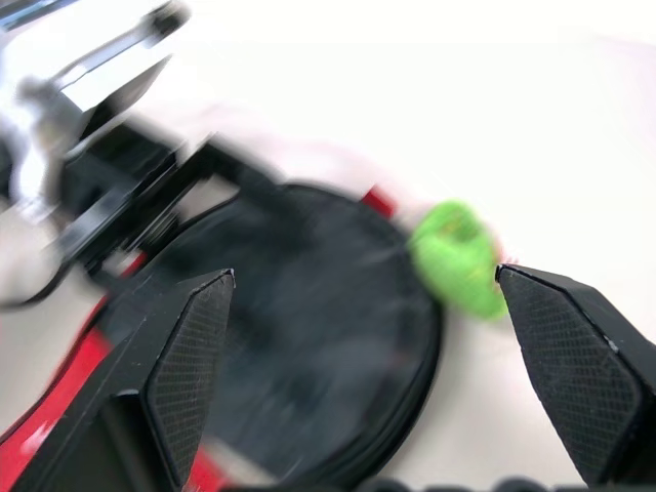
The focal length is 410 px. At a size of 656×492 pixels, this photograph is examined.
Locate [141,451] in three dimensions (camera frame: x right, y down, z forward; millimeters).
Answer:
(-28, 32, 62)

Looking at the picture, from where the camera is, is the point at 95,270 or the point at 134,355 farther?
the point at 95,270

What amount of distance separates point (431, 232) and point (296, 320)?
8.3 centimetres

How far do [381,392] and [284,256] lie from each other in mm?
88

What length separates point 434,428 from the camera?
174mm

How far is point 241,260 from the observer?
0.224 metres

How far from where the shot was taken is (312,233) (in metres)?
0.233

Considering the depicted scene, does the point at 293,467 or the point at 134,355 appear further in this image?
the point at 293,467

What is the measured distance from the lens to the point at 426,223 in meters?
0.216

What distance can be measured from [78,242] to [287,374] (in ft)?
0.359

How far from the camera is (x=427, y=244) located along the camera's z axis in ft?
0.667

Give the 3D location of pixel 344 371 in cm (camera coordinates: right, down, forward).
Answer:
(1.0, 5.9, 18.9)

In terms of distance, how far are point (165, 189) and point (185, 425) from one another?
0.158 metres

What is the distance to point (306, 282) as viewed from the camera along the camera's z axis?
8.55 inches

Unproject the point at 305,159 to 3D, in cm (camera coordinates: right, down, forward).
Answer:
(-1.2, -6.0, 28.1)

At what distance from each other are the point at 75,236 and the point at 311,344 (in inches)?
4.57

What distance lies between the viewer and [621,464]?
63mm

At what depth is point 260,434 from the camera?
0.182 metres

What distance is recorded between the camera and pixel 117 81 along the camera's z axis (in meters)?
0.145

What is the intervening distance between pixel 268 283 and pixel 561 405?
0.160m

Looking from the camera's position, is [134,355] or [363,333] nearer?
[134,355]
